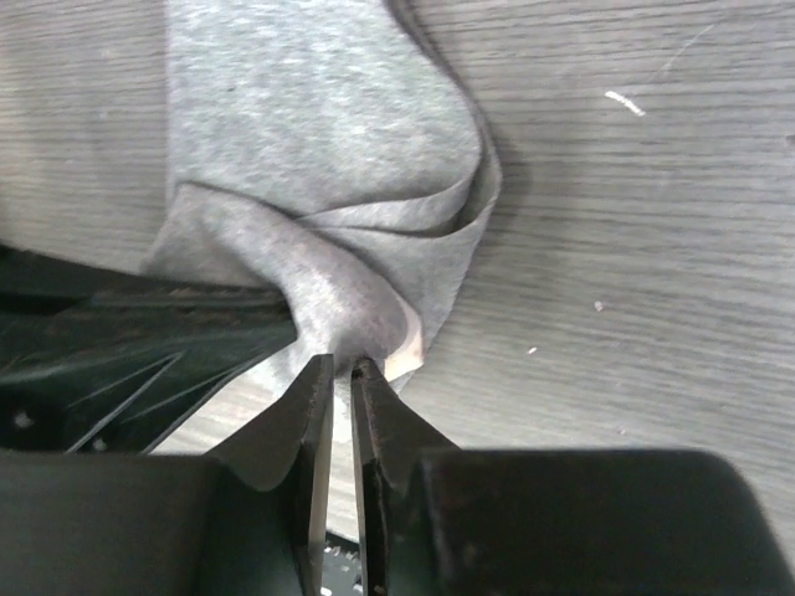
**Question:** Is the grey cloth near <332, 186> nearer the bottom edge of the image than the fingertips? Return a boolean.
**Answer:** False

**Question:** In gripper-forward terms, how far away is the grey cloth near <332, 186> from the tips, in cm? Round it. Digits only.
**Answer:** 5

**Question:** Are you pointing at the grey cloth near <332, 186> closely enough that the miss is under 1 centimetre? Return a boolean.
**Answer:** False

